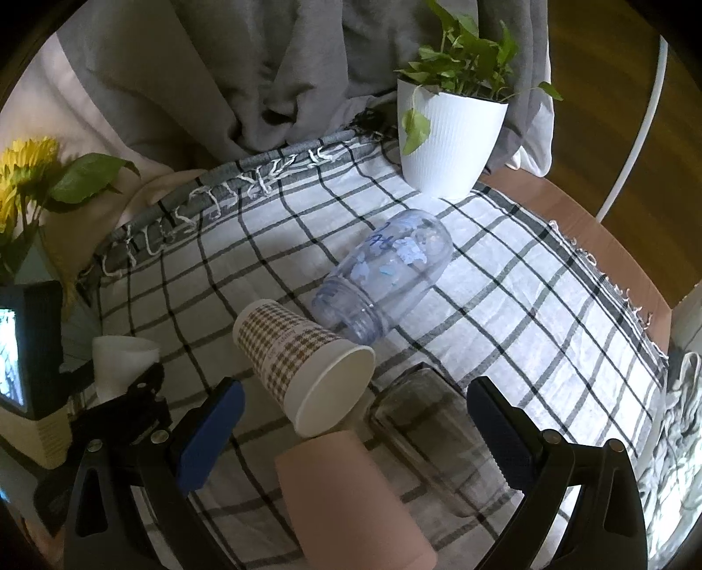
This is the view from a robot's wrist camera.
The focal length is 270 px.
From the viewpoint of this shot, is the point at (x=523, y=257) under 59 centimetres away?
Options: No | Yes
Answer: Yes
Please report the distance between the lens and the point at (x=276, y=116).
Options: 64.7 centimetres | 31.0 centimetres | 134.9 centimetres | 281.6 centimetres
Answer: 31.0 centimetres
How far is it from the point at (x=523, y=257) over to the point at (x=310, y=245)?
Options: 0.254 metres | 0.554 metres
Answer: 0.254 metres
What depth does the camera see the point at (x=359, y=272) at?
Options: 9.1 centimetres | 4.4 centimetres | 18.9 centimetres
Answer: 18.9 centimetres
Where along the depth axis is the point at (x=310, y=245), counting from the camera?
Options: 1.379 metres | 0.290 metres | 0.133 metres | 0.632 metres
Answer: 0.290 metres
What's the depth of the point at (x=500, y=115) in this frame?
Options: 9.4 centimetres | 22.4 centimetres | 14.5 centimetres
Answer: 22.4 centimetres
